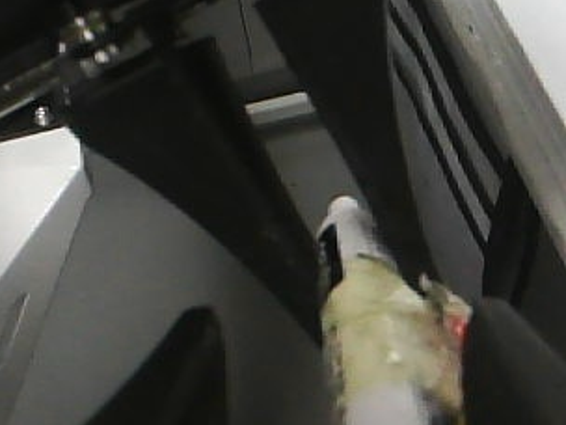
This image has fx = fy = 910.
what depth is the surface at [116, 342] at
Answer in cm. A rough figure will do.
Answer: Around 124 centimeters.
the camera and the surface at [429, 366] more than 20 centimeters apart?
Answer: no
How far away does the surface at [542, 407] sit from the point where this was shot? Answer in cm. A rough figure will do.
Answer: 9 centimeters.
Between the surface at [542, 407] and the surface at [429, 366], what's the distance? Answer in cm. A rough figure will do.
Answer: They're about 4 centimeters apart.
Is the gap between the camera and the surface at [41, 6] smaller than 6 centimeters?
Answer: no
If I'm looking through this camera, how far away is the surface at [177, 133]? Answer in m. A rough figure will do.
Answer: Close to 0.15 meters.
